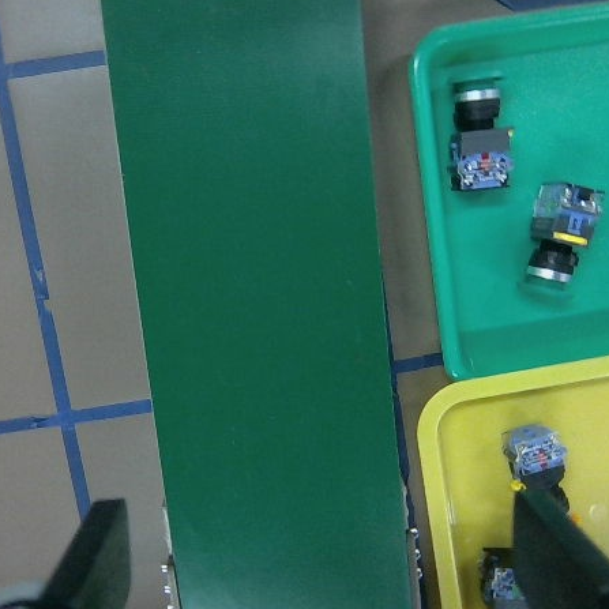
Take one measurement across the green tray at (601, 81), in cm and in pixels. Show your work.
Actual span: about 23.7 cm
Edge pixels: (553, 13), (594, 356)
Span in the image = sqrt((594 - 553)^2 + (356 - 13)^2) = 345 px
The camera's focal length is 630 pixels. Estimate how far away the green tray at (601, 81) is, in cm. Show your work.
Depth = focal length * actual span / span in the image = 630 * 23.7 / 345 = 43.3 cm
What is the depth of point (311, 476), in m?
0.401
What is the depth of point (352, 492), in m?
0.404
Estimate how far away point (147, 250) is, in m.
0.378
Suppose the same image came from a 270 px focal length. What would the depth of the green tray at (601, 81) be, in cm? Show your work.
Depth = focal length * actual span / span in the image = 270 * 23.7 / 345 = 18.5 cm
